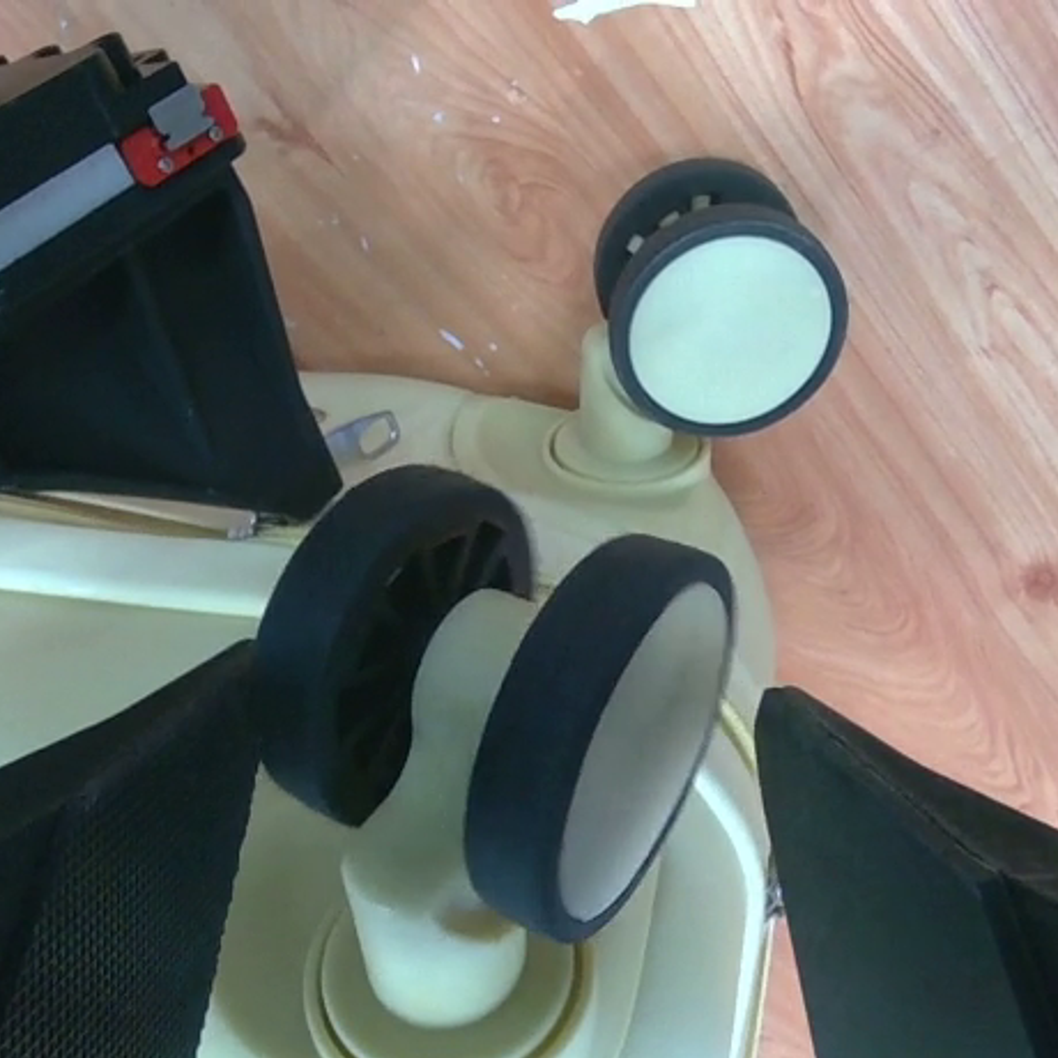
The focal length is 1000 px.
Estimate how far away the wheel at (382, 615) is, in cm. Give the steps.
True size ≈ 5.0 cm
Endpoints: (269, 773), (477, 483)
Size in the image = √((477 − 269)² + (773 − 483)²) = 357 px
Distance = focal length × true size / size in the image = 1000 × 5.0 / 357 = 14.0 cm
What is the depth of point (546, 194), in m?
0.272
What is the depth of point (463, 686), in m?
0.133
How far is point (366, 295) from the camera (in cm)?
30.6
